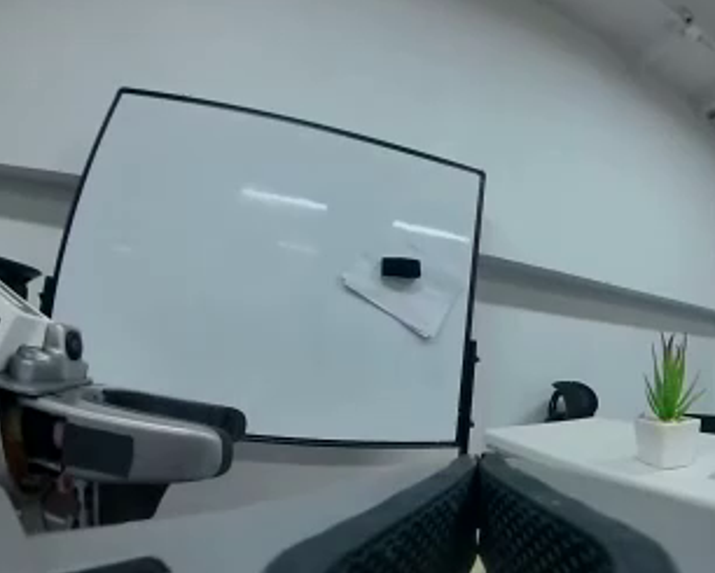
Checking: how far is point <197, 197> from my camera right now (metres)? Around 0.97 m.
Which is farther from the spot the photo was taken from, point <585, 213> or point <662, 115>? Point <662, 115>.
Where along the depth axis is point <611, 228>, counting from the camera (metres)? Around 1.30 m.
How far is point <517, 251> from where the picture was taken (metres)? Around 1.22 m.
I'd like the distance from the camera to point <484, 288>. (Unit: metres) Around 1.34 m.
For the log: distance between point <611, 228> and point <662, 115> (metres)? Around 1.08 m.
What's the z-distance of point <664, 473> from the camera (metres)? Around 0.21 m.
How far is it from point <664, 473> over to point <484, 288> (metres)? Around 1.17 m.
